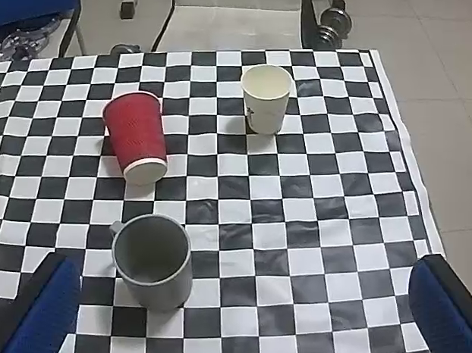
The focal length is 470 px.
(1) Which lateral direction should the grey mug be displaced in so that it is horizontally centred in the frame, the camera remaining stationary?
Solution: Right
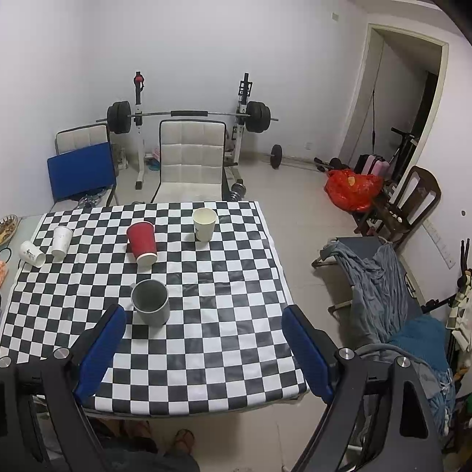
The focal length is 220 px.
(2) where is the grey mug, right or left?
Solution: Left
